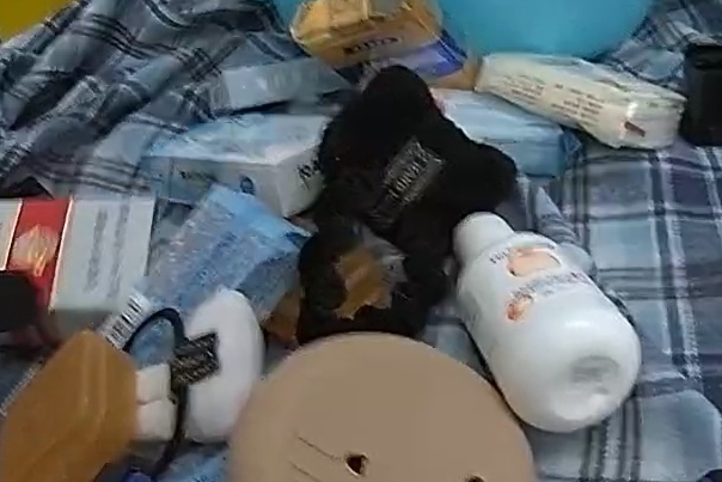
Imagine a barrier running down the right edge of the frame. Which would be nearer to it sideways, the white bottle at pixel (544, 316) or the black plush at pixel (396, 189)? The white bottle.
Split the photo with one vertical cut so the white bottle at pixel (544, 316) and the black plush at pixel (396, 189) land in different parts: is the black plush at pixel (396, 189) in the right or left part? Left.
